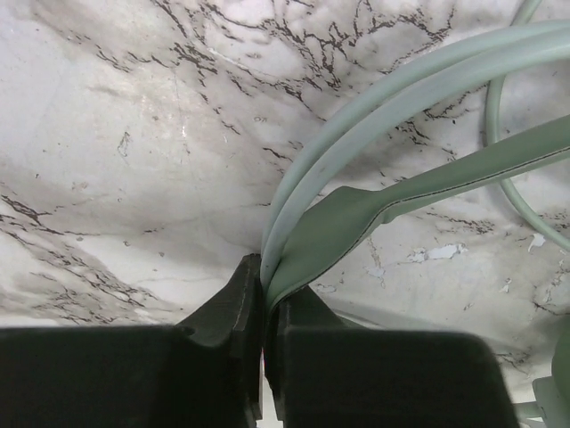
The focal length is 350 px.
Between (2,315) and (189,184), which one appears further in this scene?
(2,315)

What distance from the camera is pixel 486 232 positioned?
149 mm

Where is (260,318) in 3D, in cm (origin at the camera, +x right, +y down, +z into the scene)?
(-0.8, 2.9, 10.0)

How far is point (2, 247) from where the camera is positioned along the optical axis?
0.476 feet

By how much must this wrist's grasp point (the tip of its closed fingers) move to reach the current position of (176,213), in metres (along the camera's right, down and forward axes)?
(-0.038, -0.021, -0.009)

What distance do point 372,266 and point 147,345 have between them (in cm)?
13.4

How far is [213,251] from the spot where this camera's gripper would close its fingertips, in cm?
2.6

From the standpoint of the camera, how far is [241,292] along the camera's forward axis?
0.10 metres

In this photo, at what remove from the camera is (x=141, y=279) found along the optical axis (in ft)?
0.51

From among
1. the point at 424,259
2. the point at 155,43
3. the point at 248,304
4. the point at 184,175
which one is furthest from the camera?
the point at 424,259

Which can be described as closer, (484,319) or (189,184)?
(189,184)

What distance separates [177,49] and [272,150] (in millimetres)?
45

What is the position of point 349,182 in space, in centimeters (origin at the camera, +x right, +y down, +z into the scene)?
(2.4, -1.4, 13.6)

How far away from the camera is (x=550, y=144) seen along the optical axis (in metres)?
0.09

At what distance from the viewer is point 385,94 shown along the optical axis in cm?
9.5

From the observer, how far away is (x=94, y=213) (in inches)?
5.47

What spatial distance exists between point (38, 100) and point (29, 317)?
0.11m

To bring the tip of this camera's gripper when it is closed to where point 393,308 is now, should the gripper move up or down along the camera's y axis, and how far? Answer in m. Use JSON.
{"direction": "down", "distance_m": 0.025}

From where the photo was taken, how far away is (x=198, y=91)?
0.12 metres

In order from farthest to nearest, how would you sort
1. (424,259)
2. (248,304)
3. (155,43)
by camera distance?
(424,259) → (155,43) → (248,304)

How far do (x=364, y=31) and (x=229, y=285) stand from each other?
90 mm

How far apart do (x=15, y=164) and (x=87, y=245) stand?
0.131 feet

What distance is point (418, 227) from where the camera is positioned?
0.15m

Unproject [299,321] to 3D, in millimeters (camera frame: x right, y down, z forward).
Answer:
(3, 23, 77)

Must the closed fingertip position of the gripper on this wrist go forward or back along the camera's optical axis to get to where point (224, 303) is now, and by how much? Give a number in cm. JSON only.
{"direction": "back", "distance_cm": 5.9}

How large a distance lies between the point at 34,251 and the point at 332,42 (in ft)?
0.48
